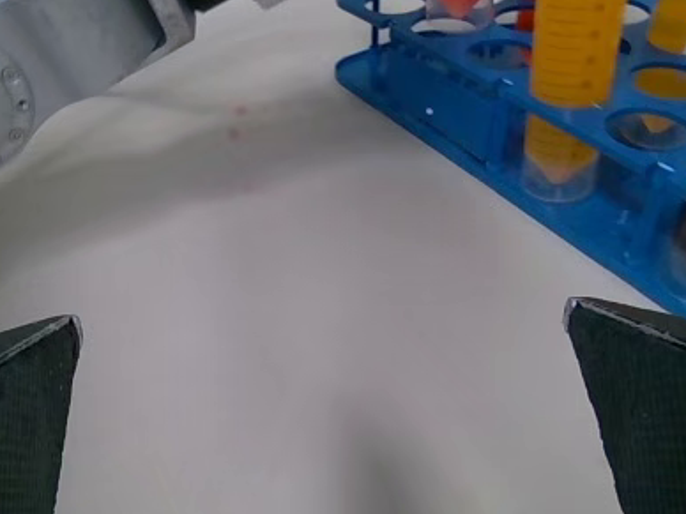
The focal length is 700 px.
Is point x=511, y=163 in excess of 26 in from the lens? nope
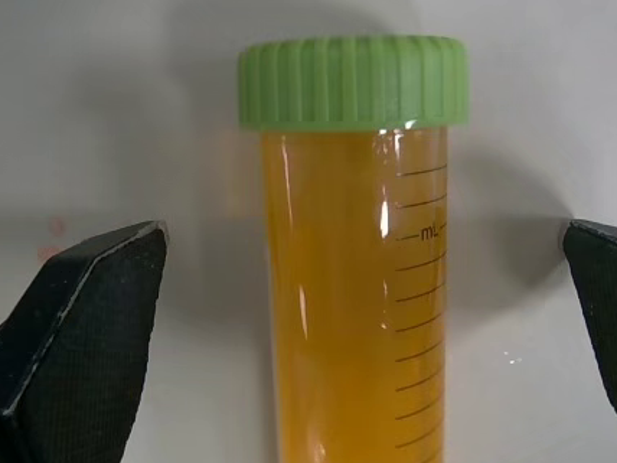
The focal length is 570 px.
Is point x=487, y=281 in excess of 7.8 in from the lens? nope
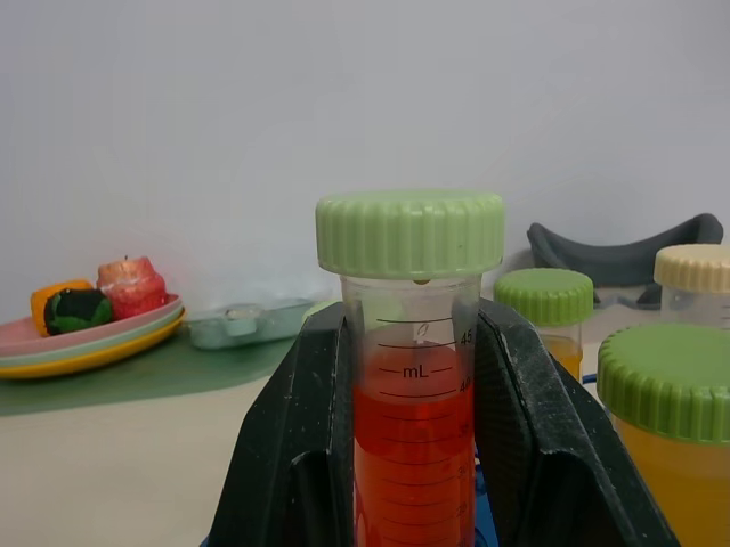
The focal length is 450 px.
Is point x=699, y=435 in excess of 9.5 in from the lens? nope
